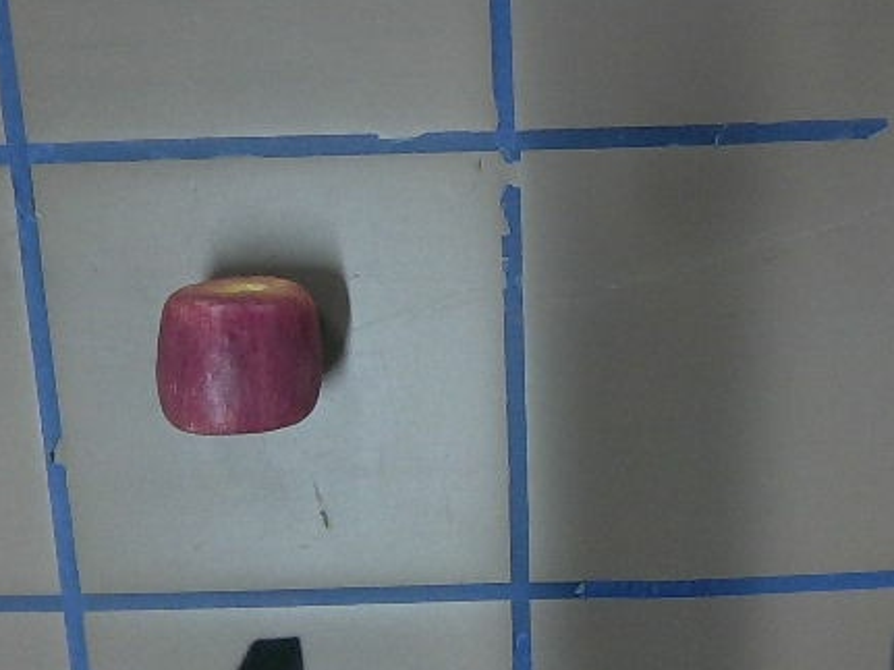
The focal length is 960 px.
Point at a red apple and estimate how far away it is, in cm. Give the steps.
Position in the image: (237, 337)
Endpoints: (157, 360), (321, 350)
Size in the image = sqrt((321 - 157)^2 + (360 - 350)^2) = 164 px
True size: about 7.3 cm
Depth = focal length * true size / size in the image = 960 * 7.3 / 164 = 42.7 cm
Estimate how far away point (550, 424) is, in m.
0.500
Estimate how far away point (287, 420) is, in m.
0.444
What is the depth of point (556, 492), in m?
0.507
